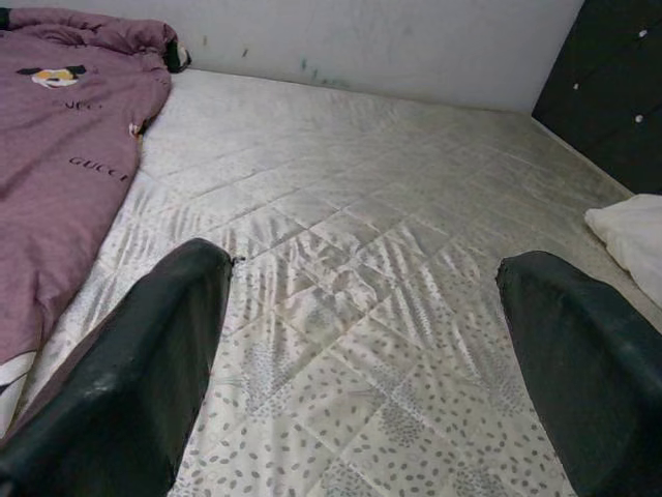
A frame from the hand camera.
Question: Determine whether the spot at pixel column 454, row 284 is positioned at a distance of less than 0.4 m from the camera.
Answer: No.

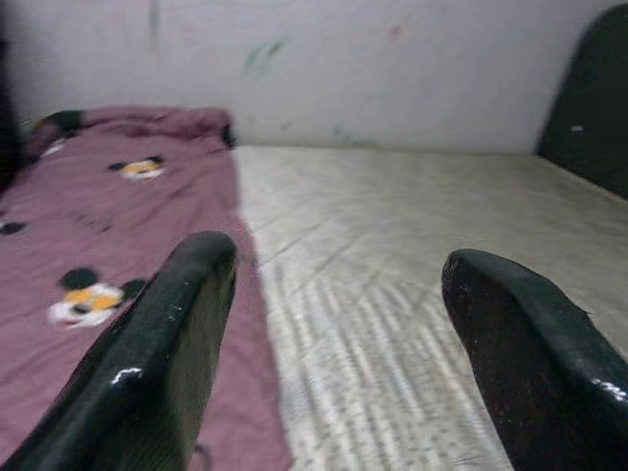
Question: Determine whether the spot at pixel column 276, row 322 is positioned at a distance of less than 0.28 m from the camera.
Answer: No.

